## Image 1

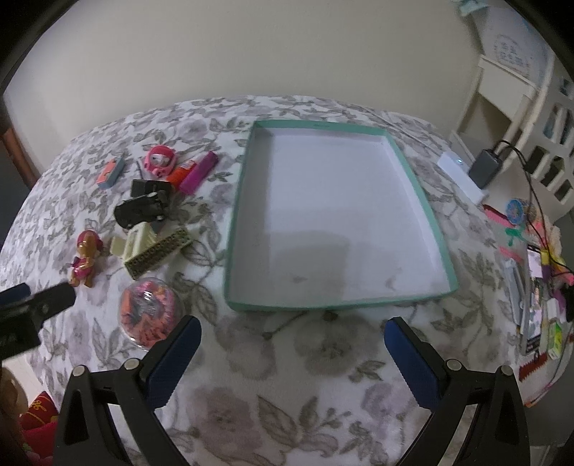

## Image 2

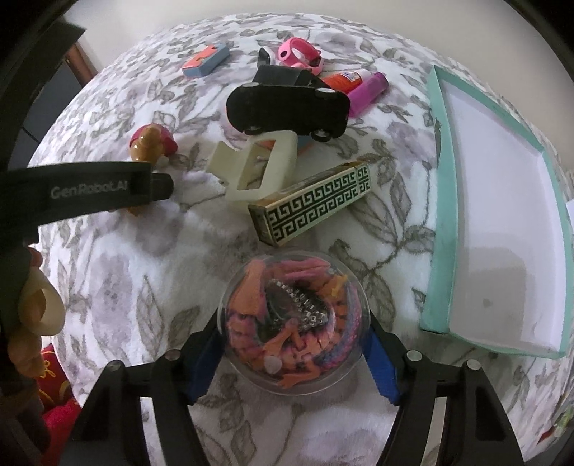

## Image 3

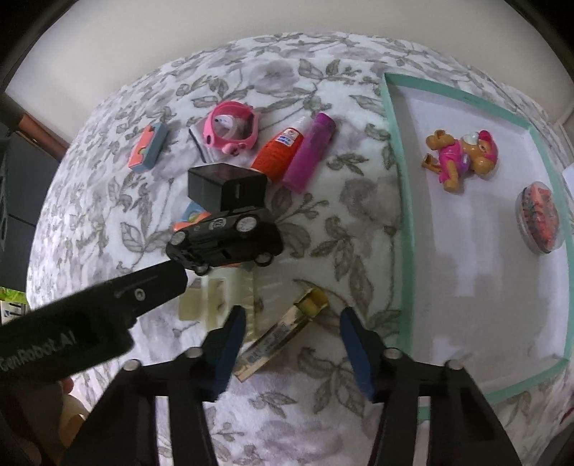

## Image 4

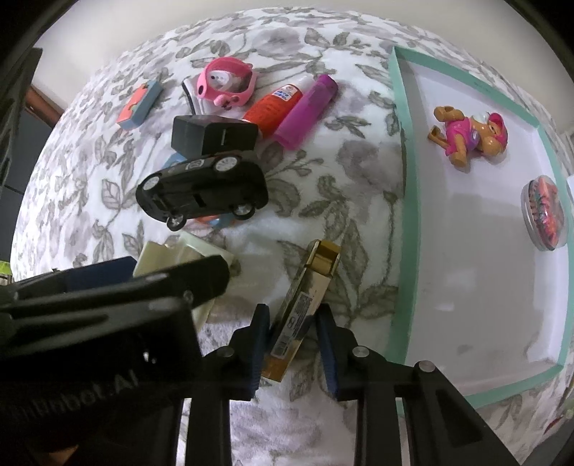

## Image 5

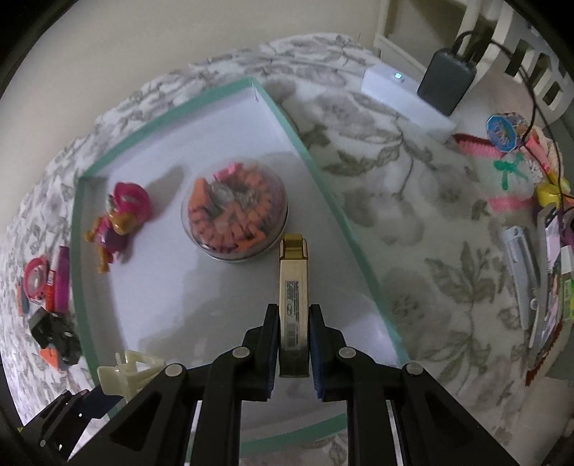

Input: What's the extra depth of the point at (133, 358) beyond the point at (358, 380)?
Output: 4.0 cm
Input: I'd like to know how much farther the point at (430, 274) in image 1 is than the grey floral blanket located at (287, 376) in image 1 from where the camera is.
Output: 4.8 cm
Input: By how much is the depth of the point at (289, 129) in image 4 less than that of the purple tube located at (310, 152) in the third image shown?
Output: 2.9 cm
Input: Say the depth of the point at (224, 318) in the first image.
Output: 19.3 cm
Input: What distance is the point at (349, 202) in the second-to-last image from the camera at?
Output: 13.4 cm
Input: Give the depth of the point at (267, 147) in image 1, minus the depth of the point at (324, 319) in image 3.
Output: 17.0 cm
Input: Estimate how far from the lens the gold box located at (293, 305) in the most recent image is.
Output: 11.3 cm
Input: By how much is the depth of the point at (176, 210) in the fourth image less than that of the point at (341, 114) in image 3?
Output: 7.4 cm
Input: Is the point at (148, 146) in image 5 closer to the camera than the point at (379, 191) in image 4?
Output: nope
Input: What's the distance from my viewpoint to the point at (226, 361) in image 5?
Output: 7.3 cm
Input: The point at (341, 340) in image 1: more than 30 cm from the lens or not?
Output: nope
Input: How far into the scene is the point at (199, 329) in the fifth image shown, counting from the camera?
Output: 14.0 cm
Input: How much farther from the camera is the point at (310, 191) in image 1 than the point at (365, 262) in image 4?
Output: 14.2 cm
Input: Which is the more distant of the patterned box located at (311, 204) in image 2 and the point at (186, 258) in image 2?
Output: the point at (186, 258) in image 2
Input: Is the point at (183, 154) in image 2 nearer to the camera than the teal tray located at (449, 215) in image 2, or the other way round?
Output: the teal tray located at (449, 215) in image 2
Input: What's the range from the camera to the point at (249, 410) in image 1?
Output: 15.2 cm
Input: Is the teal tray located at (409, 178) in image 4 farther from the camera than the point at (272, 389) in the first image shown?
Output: nope
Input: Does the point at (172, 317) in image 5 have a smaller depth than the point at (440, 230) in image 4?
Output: nope
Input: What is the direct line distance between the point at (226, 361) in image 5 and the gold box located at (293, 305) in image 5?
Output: 4.9 cm
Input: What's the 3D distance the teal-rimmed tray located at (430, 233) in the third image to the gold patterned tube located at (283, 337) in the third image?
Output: 12.8 cm
